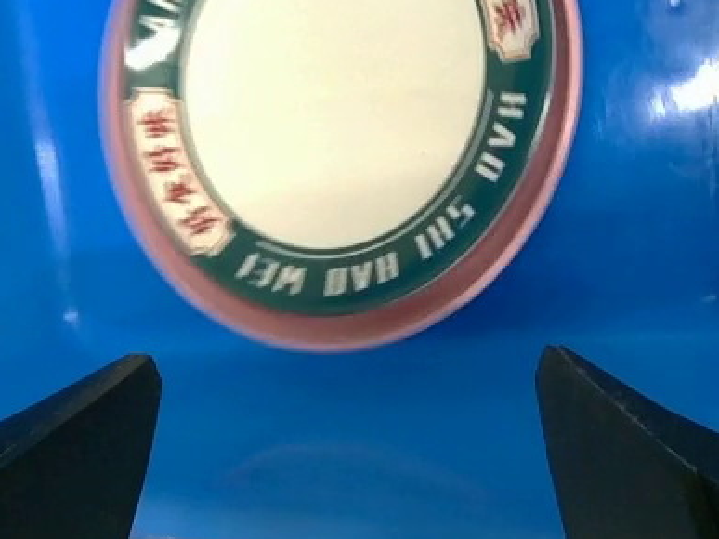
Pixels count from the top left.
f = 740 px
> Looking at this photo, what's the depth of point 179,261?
About 12.2 in.
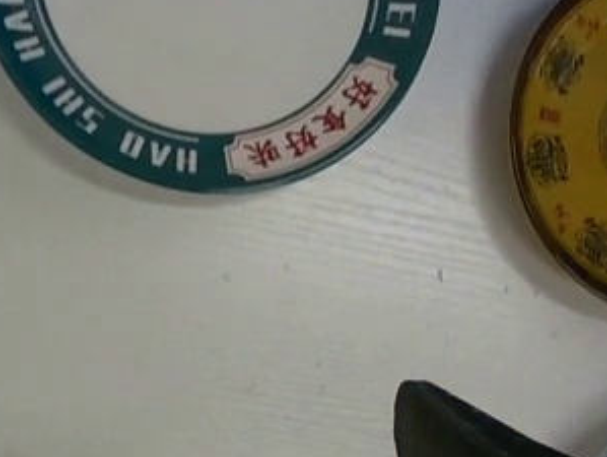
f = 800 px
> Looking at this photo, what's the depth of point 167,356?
About 12.0 in.
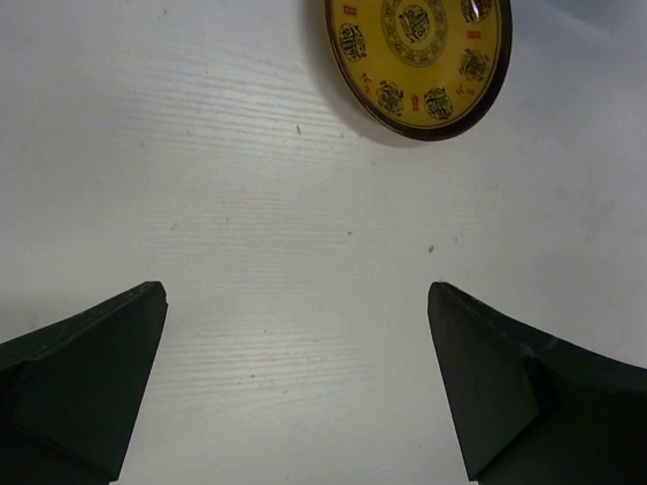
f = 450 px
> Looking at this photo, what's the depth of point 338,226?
About 11.3 in.
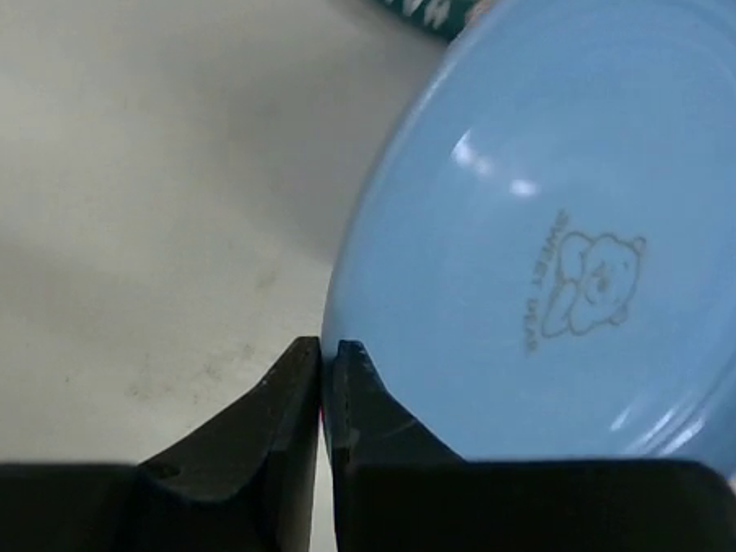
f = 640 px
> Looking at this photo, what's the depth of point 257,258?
About 11.5 in.
